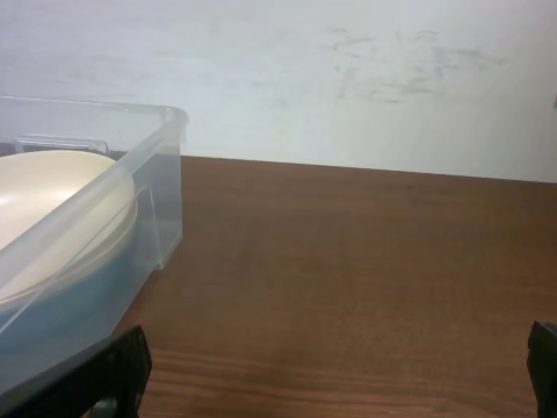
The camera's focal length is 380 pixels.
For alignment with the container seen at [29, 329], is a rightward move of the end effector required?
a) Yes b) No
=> b
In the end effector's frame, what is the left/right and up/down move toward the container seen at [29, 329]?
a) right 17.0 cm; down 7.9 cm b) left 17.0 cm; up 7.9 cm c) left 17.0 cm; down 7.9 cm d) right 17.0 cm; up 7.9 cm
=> c
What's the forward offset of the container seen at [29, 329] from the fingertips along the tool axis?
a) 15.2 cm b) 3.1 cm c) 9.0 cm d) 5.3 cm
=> c
